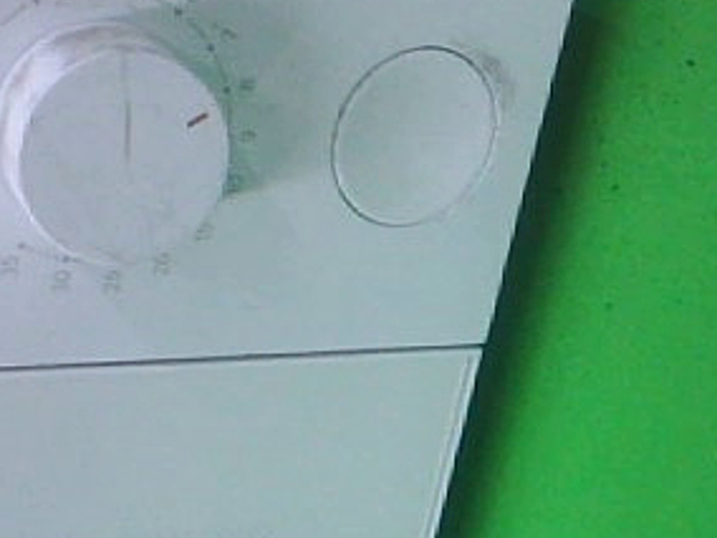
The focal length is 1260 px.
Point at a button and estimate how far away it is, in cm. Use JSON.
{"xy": [415, 132], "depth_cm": 23.7}
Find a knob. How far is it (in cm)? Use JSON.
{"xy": [117, 127], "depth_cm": 20.0}
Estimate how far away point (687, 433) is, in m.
0.235
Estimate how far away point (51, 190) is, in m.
0.202
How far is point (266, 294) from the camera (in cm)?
24.5
